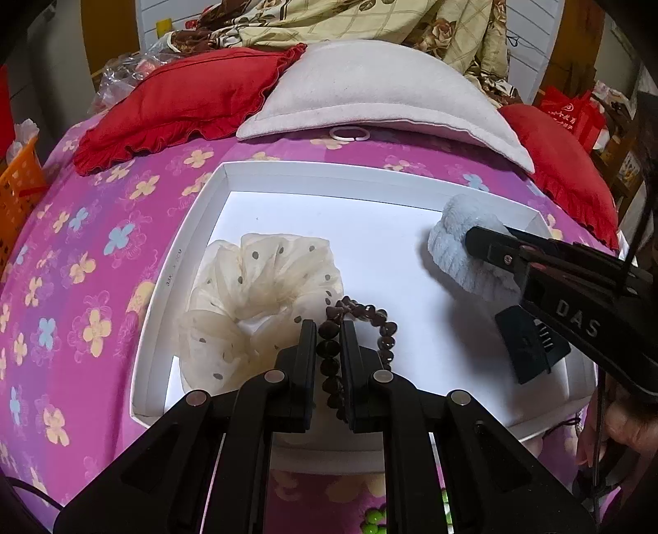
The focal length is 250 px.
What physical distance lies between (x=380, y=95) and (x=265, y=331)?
0.925 ft

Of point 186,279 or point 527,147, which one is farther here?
point 527,147

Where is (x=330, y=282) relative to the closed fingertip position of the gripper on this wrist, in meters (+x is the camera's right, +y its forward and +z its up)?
(0.003, 0.025, 0.026)

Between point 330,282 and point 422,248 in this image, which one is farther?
point 422,248

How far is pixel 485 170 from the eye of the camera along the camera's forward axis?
290mm

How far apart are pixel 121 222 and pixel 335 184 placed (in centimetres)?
22.2

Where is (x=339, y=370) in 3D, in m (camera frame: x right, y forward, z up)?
(0.007, 0.119, -0.051)

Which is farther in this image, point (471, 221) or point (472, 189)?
point (472, 189)

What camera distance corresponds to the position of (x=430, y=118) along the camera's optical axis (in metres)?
0.248

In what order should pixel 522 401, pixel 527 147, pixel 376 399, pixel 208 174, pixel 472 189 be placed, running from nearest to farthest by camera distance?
pixel 376 399 < pixel 522 401 < pixel 472 189 < pixel 208 174 < pixel 527 147

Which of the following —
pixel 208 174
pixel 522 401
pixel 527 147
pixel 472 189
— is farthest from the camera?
pixel 527 147

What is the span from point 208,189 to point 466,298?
0.730 ft

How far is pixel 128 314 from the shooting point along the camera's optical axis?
0.446ft

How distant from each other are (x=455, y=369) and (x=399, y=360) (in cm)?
4.2

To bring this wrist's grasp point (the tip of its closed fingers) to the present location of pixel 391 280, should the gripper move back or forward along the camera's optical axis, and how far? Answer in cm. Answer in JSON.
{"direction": "forward", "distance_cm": 5.0}

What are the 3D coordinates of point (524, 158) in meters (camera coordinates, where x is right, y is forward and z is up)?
(0.302, 0.267, 0.167)

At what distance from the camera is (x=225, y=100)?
26.7 cm

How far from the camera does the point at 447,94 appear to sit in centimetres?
24.0

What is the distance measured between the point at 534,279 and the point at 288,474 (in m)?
0.155

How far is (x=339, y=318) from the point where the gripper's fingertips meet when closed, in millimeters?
11

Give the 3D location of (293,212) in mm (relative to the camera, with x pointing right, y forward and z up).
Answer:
(-27, 210, 48)

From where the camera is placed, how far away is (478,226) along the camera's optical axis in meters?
0.134

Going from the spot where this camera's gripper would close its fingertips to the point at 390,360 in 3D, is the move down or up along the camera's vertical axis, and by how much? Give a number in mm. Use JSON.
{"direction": "down", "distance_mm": 20}

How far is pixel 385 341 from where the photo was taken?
0.148 metres

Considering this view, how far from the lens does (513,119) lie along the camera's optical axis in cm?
34.1

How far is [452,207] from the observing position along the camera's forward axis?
0.495ft

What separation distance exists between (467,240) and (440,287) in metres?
0.052
